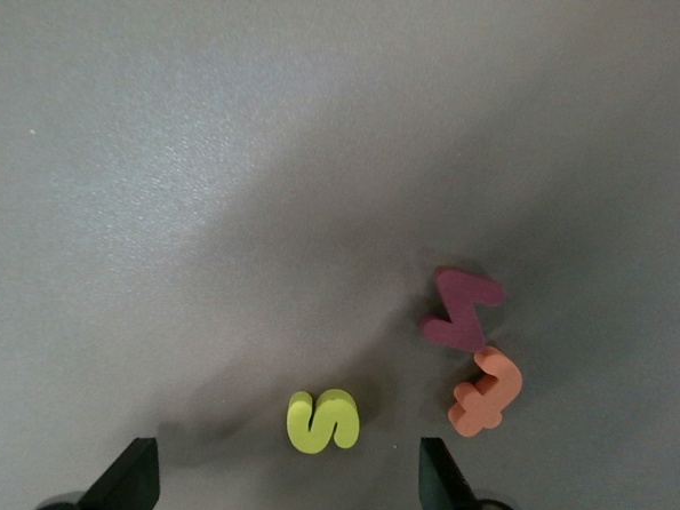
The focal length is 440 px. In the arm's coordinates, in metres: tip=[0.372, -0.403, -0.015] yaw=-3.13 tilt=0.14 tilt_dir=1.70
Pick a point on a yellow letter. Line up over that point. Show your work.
Yellow letter: pixel (310, 433)
Where the gripper would land: (290, 447)
Gap right in the picture ≈ 0.008 m
Gap up in the picture ≈ 0.013 m
Picture right, in the arm's axes = (cos(yaw), sin(yaw)) = (cos(-3.13), sin(-3.13)) = (-1.000, -0.012)
Picture up, in the arm's axes = (-sin(yaw), cos(yaw)) = (0.012, -1.000)
Move = gap right × picture right + gap up × picture up = 0.008 × (-1.000, -0.012) + 0.013 × (0.012, -1.000) = (-0.008, -0.013) m
Target = tip + move = (0.372, -0.403) + (-0.008, -0.013) = (0.364, -0.416) m
Length of the move = √((-0.008)² + (-0.013)²) = 0.015 m
Lined up to begin with (within 0.02 m)? 0.015 < 0.02, so yes
